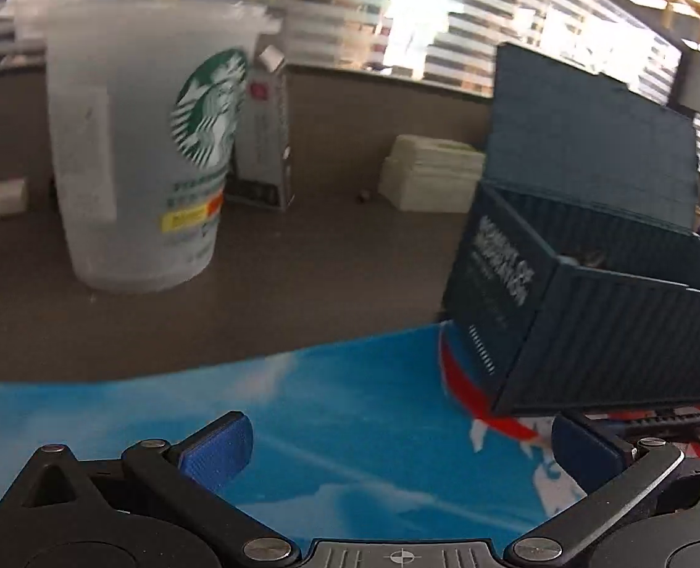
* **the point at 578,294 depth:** 19.2 centimetres.
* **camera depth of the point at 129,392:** 20.1 centimetres.
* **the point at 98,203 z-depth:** 24.0 centimetres.
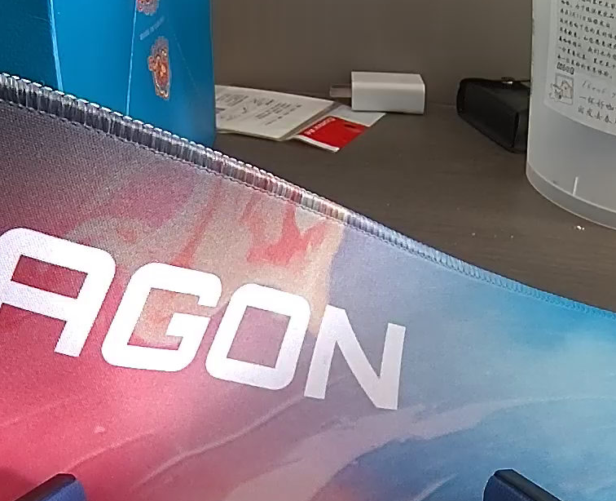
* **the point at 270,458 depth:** 16.3 centimetres.
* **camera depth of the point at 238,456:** 16.3 centimetres.
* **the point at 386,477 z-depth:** 15.9 centimetres.
